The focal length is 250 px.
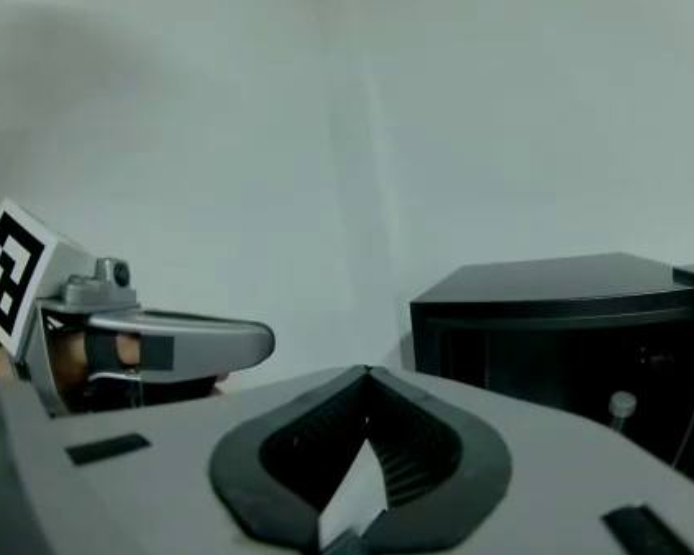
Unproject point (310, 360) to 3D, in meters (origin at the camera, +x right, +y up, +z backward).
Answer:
(-0.094, -0.213, -0.627)

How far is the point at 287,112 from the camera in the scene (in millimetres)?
577

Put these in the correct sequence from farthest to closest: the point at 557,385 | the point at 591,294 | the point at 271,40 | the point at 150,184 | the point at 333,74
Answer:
the point at 333,74
the point at 271,40
the point at 557,385
the point at 150,184
the point at 591,294

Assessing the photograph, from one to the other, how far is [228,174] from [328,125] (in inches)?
15.12

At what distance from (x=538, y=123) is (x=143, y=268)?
83.5cm

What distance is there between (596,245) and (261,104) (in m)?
0.851

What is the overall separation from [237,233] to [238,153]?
17.9cm

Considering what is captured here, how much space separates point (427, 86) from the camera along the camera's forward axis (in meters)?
0.523

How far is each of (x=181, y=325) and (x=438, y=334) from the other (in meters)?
0.266

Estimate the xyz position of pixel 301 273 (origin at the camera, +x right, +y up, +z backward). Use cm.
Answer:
(-11.5, 1.0, -61.6)

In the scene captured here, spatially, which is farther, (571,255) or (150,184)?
(571,255)

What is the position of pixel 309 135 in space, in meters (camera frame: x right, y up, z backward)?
(-0.114, 0.400, -0.635)

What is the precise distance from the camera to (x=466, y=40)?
428 mm

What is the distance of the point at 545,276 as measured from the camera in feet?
1.005

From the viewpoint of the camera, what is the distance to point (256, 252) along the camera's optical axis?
0.528 meters

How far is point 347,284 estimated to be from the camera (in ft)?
2.398

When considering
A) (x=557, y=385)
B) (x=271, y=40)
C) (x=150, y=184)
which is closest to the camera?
(x=150, y=184)

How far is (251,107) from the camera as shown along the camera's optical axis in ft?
1.627

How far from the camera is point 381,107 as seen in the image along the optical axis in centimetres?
61.1

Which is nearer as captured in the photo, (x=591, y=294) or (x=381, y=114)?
(x=591, y=294)

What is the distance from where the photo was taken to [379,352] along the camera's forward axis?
702 millimetres

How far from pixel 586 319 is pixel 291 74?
0.846 meters
